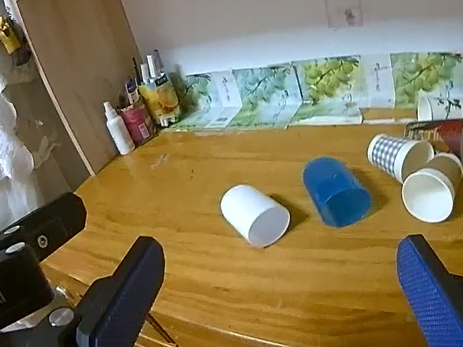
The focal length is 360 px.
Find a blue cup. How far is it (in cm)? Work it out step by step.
Pixel: (336, 191)
Opposite edges: (312, 202), (359, 179)
Apparent span = sqrt((359 - 312)^2 + (202 - 179)^2) = 52 px
Real span ≈ 6.9 cm
Depth = focal length * real span / apparent span = 360 * 6.9 / 52 = 47.8 cm
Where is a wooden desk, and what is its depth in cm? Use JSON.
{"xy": [336, 275], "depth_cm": 41.2}
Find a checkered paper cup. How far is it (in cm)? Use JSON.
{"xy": [399, 157], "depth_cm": 48.2}
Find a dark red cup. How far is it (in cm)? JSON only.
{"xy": [459, 135], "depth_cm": 46.8}
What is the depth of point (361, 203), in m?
0.470
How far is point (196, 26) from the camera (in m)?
0.807
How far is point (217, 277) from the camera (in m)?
0.449
